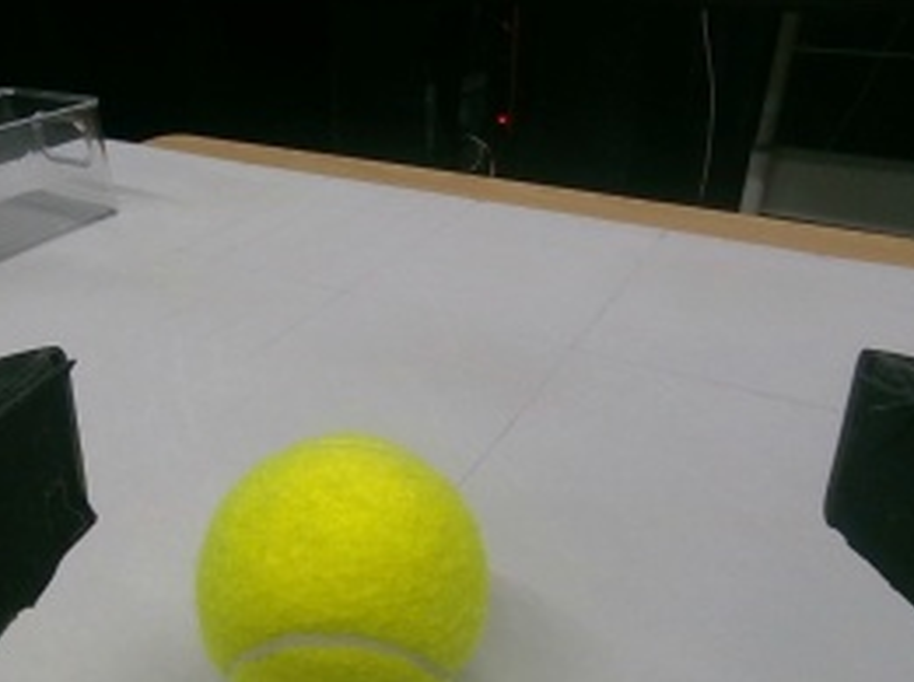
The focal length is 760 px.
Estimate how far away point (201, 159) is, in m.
0.596
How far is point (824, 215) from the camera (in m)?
1.447
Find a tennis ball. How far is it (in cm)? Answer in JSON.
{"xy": [344, 578], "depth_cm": 14.6}
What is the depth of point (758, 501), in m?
0.241
